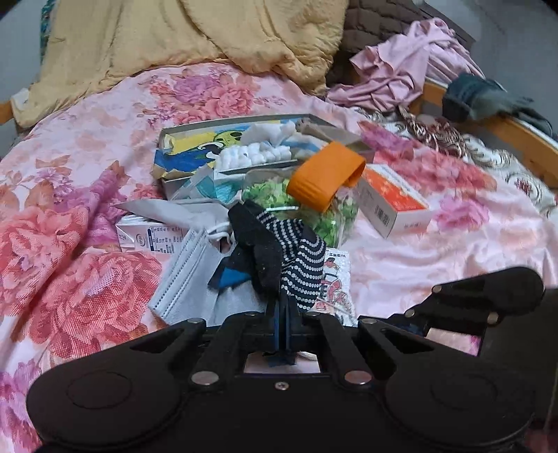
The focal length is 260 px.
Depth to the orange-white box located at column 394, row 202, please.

0.308 meters or so.

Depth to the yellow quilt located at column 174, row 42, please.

0.592 meters or so.

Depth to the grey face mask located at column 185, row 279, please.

0.183 meters or so.

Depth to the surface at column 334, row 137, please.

0.421 meters or so.

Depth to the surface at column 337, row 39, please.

0.670 meters or so.

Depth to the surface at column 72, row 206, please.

0.229 meters or so.

